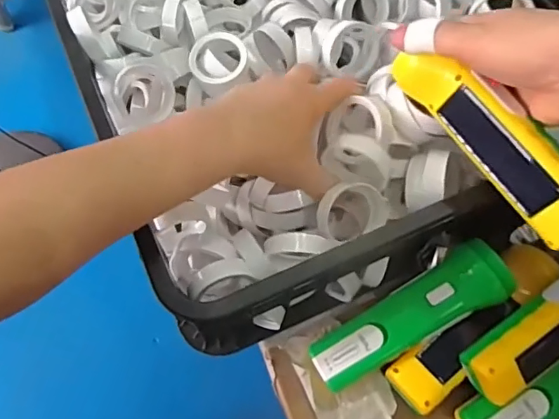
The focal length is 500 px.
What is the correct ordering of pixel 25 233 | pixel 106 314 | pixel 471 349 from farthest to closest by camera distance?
1. pixel 106 314
2. pixel 471 349
3. pixel 25 233

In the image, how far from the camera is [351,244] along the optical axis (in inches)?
13.57

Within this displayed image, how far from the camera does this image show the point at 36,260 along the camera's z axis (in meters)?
0.26

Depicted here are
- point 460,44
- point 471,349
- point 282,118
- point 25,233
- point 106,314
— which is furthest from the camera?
point 106,314

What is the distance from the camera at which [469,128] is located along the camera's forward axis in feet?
1.15

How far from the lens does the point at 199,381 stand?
118.0cm

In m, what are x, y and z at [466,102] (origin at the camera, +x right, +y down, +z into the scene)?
(0.124, -0.073, 0.349)

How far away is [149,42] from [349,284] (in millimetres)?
288

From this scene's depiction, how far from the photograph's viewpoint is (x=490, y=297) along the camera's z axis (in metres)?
0.40

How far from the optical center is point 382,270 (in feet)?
1.38

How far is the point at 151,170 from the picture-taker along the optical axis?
29.2 cm

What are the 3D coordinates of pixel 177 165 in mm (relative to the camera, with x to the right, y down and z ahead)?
(-63, -28, 304)

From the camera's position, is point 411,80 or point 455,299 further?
point 455,299

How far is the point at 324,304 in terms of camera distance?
0.46 metres

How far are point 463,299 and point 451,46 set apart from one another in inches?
7.43

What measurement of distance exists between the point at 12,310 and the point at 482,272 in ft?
1.07

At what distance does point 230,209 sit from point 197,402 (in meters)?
0.89

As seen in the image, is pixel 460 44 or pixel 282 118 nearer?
pixel 460 44

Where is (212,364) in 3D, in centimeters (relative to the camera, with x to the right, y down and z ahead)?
(-16.2, 36.4, 119.2)

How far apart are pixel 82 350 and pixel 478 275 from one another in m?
0.97

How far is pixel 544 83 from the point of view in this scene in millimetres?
299

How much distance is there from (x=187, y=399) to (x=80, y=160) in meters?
1.02

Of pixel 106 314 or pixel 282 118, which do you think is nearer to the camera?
pixel 282 118
